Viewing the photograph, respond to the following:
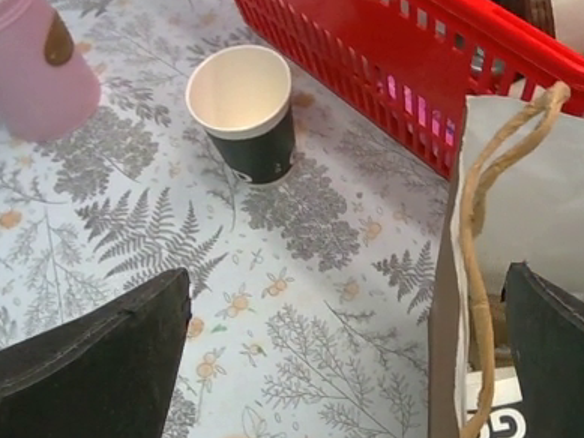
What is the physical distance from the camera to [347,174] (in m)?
0.551

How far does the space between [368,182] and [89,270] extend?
26.2 centimetres

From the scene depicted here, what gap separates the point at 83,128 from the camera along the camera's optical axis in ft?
2.062

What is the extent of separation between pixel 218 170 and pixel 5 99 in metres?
0.208

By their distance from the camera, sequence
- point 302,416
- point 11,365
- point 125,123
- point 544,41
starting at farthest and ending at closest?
point 125,123, point 302,416, point 544,41, point 11,365

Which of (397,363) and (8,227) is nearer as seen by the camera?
(397,363)

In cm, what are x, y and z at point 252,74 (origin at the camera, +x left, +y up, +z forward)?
(3.3, 12.4, 50.8)

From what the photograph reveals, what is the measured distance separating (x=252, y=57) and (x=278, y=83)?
0.111 feet

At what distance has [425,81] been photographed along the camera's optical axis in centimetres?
42.1

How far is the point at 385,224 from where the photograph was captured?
519mm

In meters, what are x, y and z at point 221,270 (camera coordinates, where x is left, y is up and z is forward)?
(0.060, -0.045, 0.522)

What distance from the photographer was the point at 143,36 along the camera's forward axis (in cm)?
68.3

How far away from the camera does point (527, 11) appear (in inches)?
15.48

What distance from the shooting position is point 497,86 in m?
0.356

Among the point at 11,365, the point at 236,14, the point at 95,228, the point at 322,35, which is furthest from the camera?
the point at 236,14

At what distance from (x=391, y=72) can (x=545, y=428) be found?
14.75 inches

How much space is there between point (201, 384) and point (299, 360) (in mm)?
79

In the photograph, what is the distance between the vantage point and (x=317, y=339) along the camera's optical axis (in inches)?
18.85

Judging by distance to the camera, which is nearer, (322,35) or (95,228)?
(322,35)

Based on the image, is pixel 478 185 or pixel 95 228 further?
pixel 95 228

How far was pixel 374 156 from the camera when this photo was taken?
55.5cm

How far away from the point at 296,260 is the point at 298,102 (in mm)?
176

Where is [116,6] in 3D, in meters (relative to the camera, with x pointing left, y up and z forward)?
(0.207, 0.252, 0.715)
